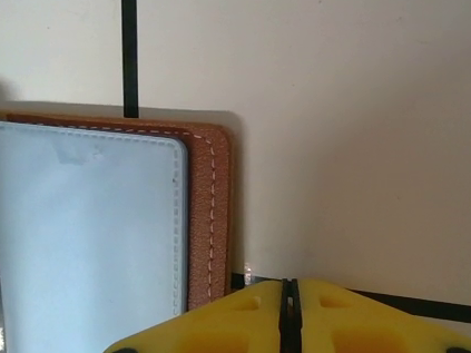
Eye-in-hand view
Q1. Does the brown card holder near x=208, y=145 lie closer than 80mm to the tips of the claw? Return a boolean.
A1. True

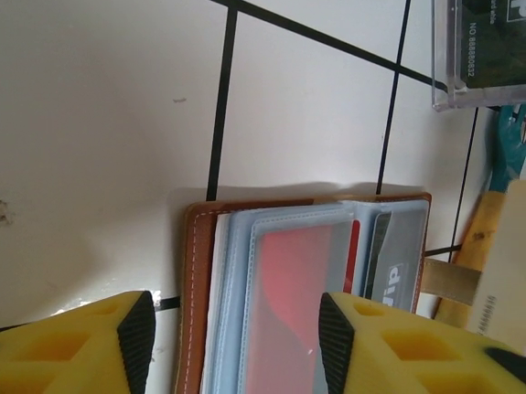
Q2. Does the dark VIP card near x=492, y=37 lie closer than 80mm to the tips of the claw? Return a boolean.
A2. False

